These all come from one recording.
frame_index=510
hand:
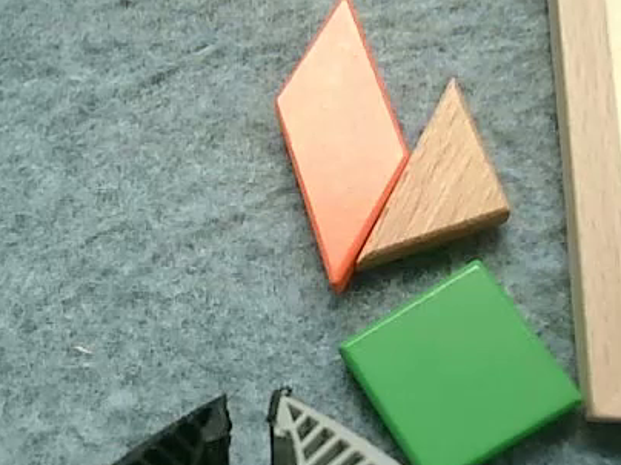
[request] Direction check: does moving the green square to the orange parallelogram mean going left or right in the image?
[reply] left
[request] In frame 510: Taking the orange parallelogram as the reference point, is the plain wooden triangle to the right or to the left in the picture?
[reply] right
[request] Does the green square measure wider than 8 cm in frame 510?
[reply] No
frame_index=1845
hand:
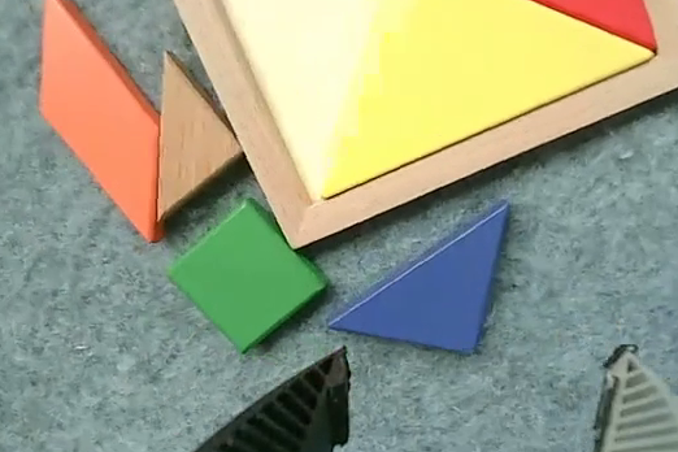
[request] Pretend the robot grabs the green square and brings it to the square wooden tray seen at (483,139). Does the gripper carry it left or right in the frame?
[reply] right
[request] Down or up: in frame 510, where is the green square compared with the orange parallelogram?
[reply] down
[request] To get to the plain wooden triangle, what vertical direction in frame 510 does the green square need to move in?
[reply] up
